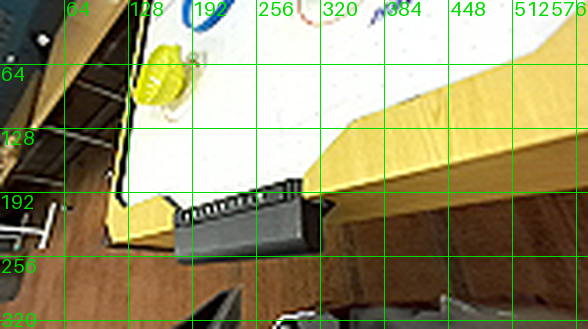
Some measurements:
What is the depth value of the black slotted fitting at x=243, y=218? 34.2 centimeters from the camera.
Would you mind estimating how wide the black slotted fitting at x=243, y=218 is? Approximately 6.9 centimeters.
